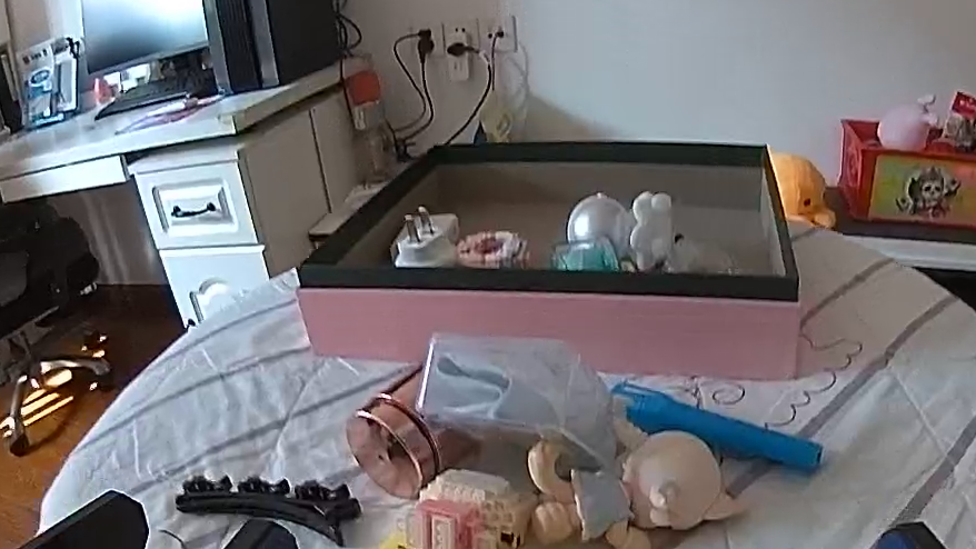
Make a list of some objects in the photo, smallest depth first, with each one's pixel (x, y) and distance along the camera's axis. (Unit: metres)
1. clear plastic packet: [521, 390]; 0.245 m
2. black hair clip: [318, 507]; 0.274 m
3. rose gold tape roll: [388, 439]; 0.288 m
4. blue marker: [650, 410]; 0.310 m
5. pink box: [744, 322]; 0.340 m
6. white toy figurine: [651, 236]; 0.429 m
7. white toy figurine: [599, 216]; 0.442 m

